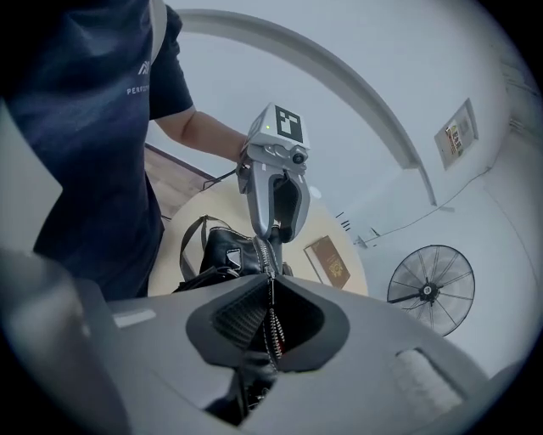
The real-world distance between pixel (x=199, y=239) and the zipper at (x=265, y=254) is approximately 28.7 centimeters.
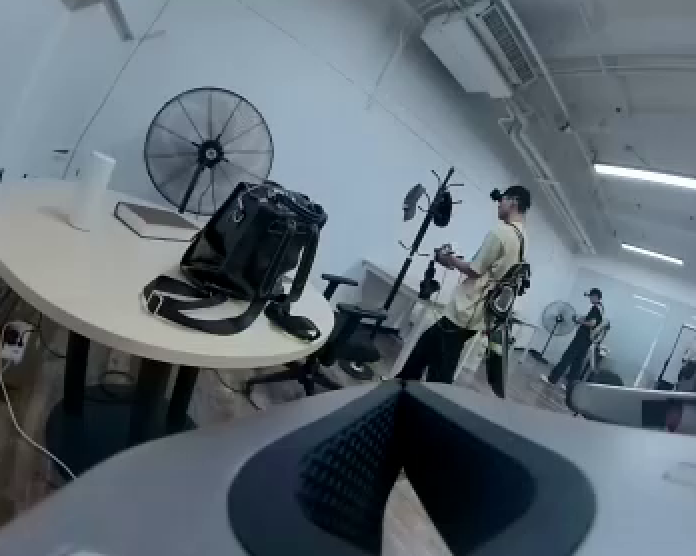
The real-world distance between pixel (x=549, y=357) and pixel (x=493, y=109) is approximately 408.3 centimeters.
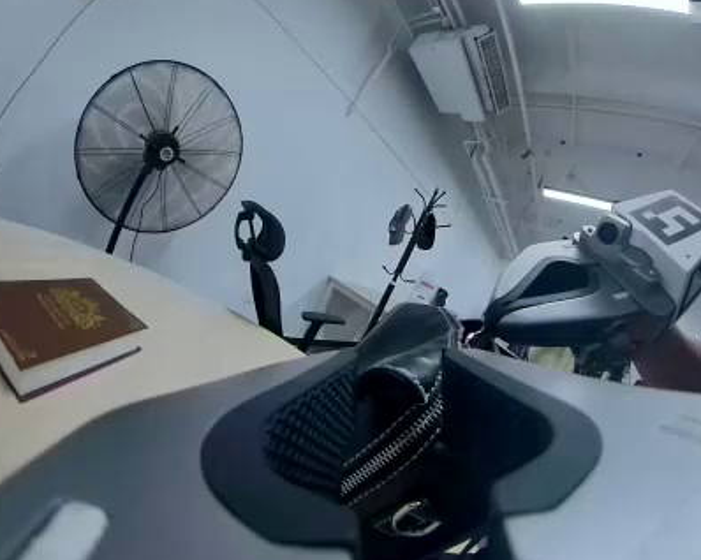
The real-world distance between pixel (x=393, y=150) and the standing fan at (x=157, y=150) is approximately 201.3 centimeters.
